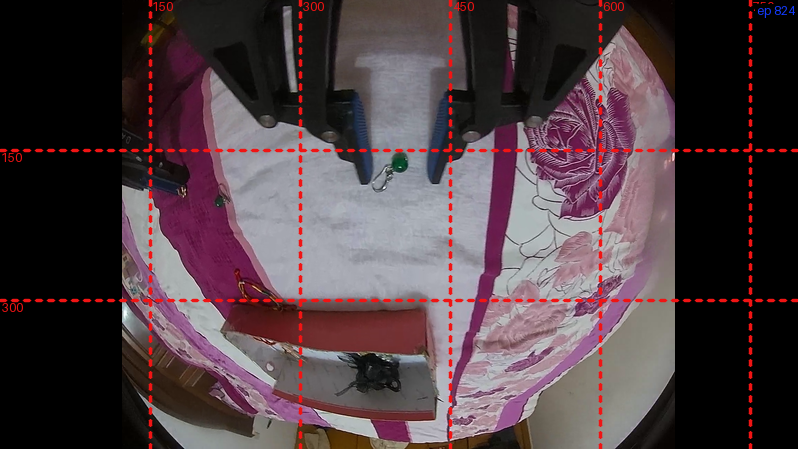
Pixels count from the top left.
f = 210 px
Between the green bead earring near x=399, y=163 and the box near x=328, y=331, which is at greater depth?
The box.
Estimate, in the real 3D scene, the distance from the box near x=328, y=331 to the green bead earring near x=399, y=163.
15.6 cm.
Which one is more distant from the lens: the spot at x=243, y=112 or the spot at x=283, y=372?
The spot at x=283, y=372.
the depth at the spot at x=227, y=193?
12.5 cm.
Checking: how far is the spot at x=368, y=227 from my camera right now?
13.9 cm.
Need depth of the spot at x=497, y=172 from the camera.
11.6 cm.
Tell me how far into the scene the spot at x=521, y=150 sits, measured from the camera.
10.7 cm.
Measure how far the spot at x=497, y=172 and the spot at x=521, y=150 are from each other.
2.1 cm.
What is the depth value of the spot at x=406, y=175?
12.1 cm.
